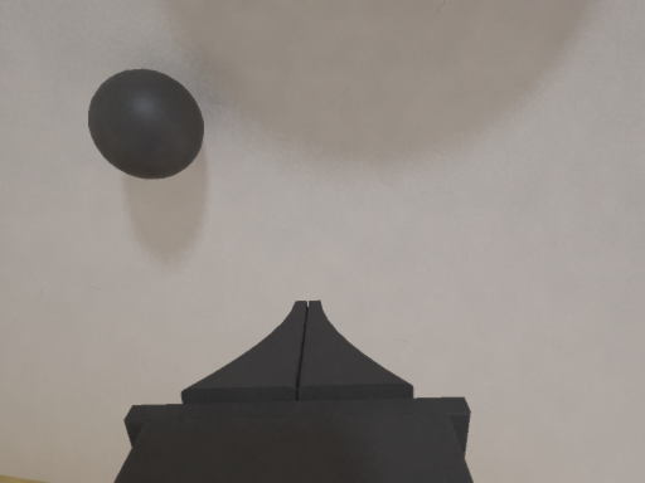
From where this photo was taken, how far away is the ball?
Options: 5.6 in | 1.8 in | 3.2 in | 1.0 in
5.6 in

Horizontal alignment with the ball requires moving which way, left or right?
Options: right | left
left

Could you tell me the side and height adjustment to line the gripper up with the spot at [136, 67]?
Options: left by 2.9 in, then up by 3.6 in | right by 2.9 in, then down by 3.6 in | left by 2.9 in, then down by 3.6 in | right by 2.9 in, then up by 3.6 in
left by 2.9 in, then up by 3.6 in

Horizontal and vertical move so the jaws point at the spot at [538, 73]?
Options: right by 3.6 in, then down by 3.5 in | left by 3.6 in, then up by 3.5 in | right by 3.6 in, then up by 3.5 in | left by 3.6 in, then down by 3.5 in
right by 3.6 in, then up by 3.5 in

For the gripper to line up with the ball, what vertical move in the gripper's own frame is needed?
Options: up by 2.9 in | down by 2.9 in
up by 2.9 in

